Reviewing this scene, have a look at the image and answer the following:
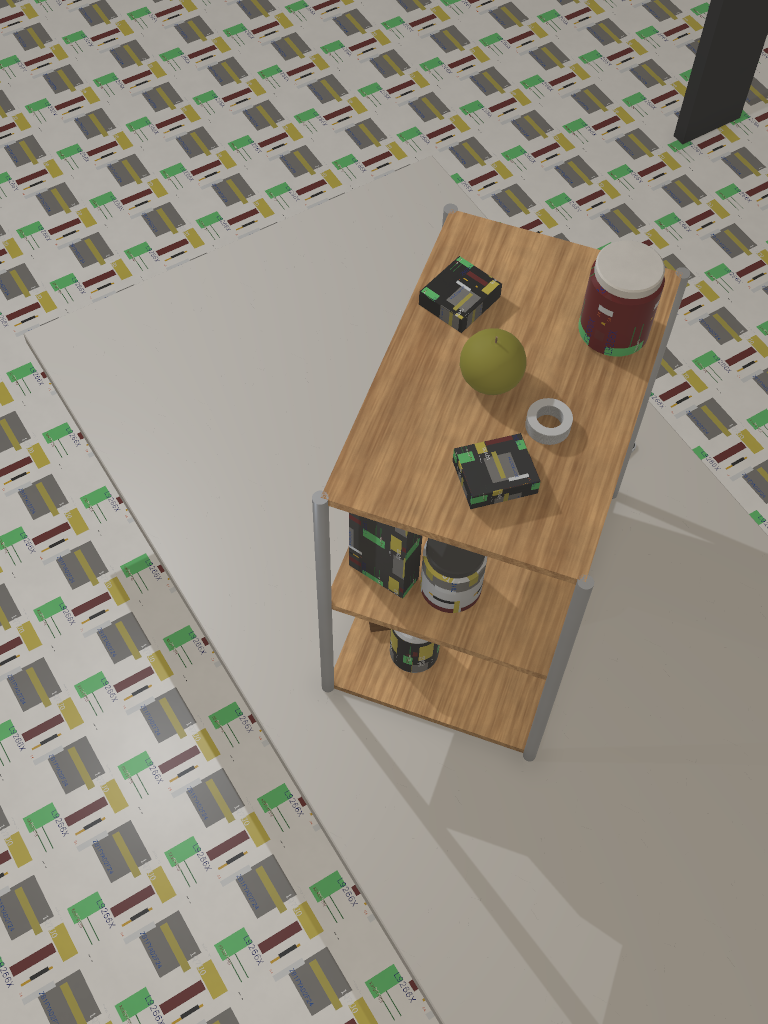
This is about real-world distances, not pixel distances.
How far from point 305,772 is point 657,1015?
57.7 cm

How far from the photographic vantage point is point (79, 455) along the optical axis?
117.04 inches

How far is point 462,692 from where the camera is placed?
193.3cm

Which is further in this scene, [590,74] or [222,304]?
[590,74]

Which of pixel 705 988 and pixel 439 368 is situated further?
pixel 705 988

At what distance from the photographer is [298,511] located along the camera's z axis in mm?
2104

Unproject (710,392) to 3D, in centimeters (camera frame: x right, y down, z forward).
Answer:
(77.6, -28.4, 310.1)

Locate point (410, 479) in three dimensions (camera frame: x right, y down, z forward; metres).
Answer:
(0.031, -0.037, 1.502)

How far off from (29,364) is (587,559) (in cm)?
200.8

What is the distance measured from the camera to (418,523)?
147.2 centimetres

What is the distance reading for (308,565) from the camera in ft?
6.735

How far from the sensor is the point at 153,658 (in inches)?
106.96

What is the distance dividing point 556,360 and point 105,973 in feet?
4.885

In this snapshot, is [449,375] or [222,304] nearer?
[449,375]

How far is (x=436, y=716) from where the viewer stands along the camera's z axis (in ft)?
6.275

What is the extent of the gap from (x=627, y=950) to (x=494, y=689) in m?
0.408

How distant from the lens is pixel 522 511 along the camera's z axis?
4.864ft
